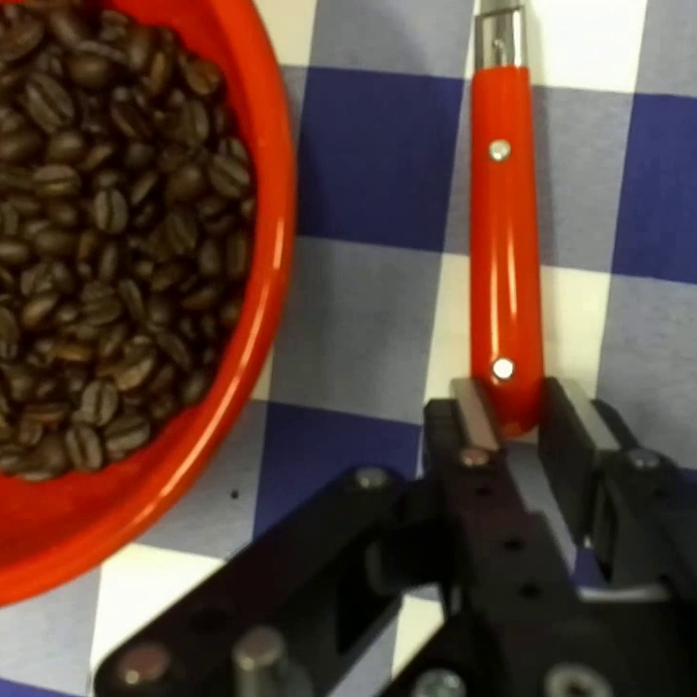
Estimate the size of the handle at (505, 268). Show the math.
Actual span ~ 8.5 cm
Edge pixels: (504, 66), (507, 436)
Apparent span = sqrt((507 - 504)**2 + (436 - 66)**2) = 370 px
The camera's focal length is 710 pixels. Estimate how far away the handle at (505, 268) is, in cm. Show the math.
Depth = focal length * actual span / apparent span = 710 * 8.5 / 370 = 16.3 cm
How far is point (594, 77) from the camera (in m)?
0.169
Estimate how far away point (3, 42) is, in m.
0.169
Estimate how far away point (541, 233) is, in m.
0.172
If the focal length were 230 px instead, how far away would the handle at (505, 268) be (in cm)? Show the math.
Depth = focal length * actual span / apparent span = 230 * 8.5 / 370 = 5.3 cm
